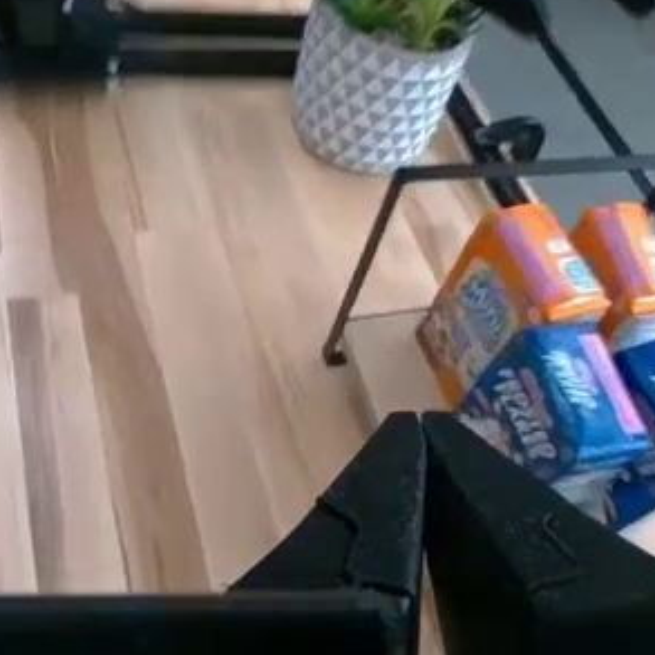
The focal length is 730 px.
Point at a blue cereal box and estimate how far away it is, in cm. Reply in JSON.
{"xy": [551, 392], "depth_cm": 34.8}
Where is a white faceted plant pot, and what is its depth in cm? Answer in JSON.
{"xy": [372, 88], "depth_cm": 56.5}
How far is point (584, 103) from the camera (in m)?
2.406
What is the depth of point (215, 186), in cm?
58.7
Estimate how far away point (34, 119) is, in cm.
57.6
